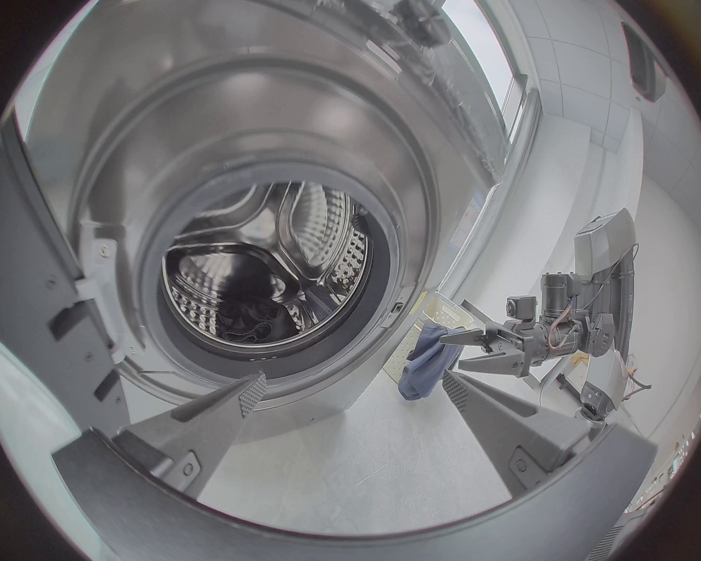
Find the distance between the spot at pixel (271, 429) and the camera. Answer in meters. Approximately 0.368m
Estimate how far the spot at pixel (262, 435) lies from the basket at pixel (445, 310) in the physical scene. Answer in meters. Approximately 0.966m
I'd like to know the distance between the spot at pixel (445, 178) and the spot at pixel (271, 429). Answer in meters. Approximately 0.608m
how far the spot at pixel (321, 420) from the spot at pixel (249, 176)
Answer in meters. Approximately 0.645m
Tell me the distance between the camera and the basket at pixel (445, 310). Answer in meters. Approximately 0.952m
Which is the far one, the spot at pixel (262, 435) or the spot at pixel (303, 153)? The spot at pixel (262, 435)
